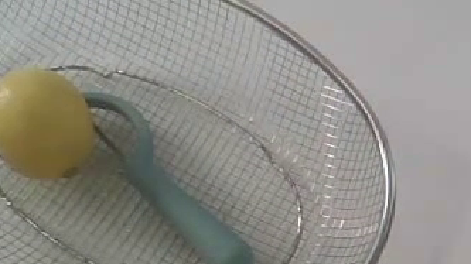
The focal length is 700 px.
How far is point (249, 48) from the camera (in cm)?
44.7
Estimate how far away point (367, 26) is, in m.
0.513
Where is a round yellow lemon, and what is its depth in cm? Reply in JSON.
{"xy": [36, 115], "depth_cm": 38.8}
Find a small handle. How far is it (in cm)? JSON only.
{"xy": [218, 244], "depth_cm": 40.6}
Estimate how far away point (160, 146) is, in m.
0.453
